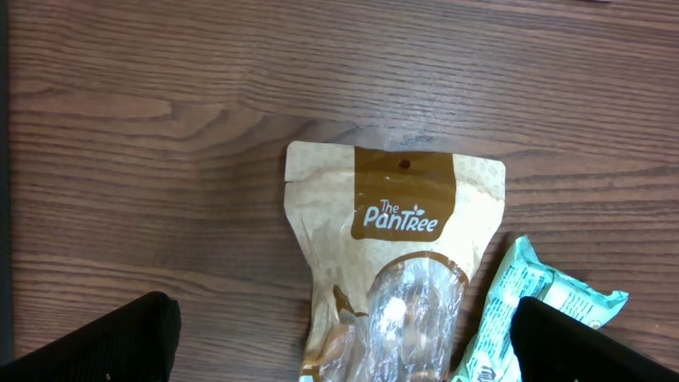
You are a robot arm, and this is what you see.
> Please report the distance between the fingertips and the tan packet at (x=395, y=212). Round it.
13 centimeters.
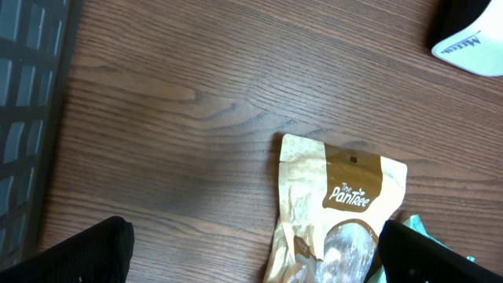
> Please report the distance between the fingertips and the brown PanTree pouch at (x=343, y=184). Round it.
16 centimeters.
